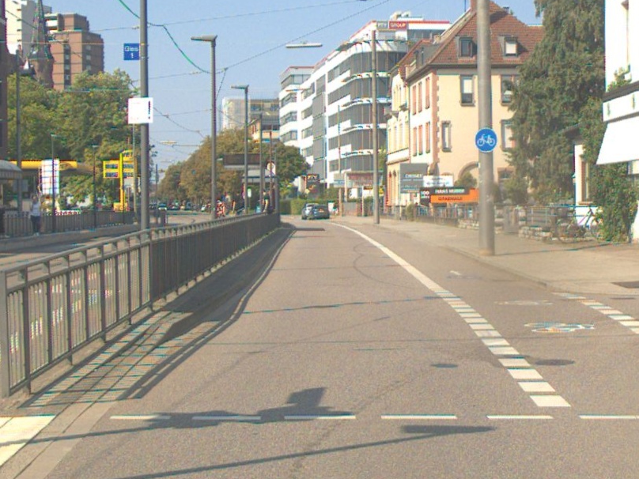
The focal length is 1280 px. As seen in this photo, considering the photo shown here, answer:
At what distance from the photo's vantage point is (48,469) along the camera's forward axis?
24.1ft

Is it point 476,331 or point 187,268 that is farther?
point 187,268

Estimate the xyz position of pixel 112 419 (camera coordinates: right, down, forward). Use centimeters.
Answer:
(-144, 119, 899)

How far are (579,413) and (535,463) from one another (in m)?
1.82

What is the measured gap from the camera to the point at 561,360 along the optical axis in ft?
39.3

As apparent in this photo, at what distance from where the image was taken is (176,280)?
707 inches

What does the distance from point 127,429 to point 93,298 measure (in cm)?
361

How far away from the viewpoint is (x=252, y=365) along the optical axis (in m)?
11.7

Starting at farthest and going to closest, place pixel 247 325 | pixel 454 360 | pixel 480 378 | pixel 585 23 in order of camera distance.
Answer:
pixel 585 23
pixel 247 325
pixel 454 360
pixel 480 378

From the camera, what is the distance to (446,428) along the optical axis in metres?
8.61

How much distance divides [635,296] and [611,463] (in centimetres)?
1181

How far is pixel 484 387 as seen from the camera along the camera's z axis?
34.3ft

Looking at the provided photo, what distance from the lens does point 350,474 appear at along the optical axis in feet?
23.6

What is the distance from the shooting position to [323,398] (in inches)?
394

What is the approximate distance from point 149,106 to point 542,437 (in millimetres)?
8996

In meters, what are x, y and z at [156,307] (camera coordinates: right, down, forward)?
(-2.04, 0.80, 16.14)

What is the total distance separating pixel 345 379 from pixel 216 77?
55.5 ft

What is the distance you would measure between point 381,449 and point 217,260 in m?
17.3

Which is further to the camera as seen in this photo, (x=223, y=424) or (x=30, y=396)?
(x=30, y=396)

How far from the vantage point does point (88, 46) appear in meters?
59.2

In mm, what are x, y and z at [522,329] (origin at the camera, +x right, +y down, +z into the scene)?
(2295, 964, 14424)

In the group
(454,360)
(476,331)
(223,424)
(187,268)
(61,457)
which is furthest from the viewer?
(187,268)

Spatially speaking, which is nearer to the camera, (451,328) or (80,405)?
(80,405)
